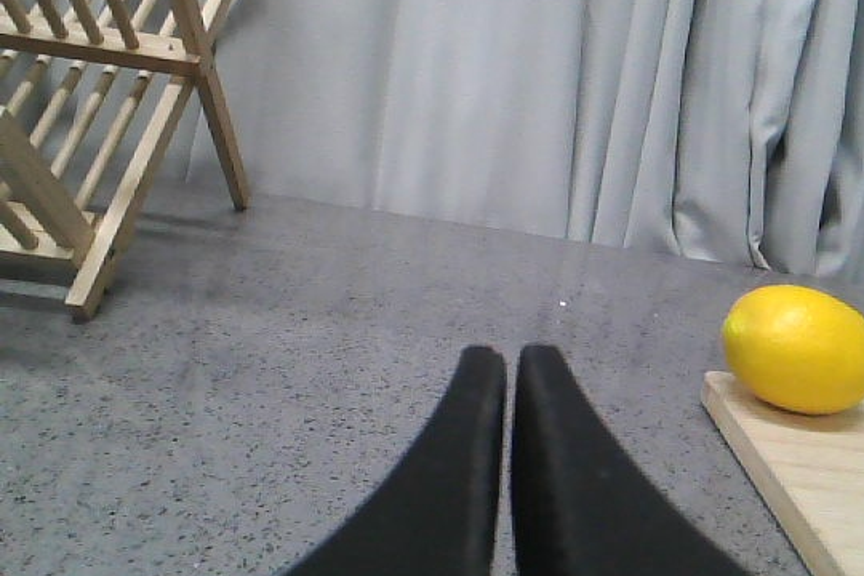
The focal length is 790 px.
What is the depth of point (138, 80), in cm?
55.3
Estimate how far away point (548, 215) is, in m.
0.782
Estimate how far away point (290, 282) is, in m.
0.543
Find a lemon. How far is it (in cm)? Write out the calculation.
Pixel: (800, 348)
Endpoints: (775, 407), (826, 295)
Span in pixels = sqrt((826 - 775)**2 + (407 - 295)**2) = 123 px
Real span ~ 6.3 cm
Depth = focal length * real span / span in pixels = 790 * 6.3 / 123 = 40.5 cm
